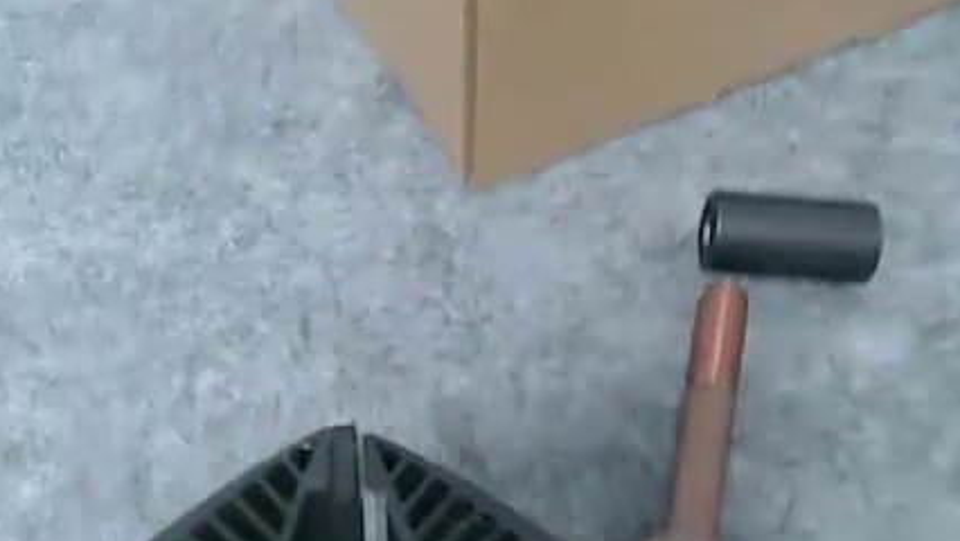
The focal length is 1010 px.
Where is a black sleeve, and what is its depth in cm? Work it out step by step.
Location: (789, 235)
Endpoints: (788, 277), (794, 194)
Span in pixels = √((794 − 788)² + (277 − 194)²) = 83 px
Real span ≈ 1.8 cm
Depth = focal length × real span ÷ span in pixels = 1010 × 1.8 ÷ 83 = 21.9 cm
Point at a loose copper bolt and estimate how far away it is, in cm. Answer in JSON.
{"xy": [699, 451], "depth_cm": 19.0}
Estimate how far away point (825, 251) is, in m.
0.211
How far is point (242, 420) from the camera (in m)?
0.206
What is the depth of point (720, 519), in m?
0.183
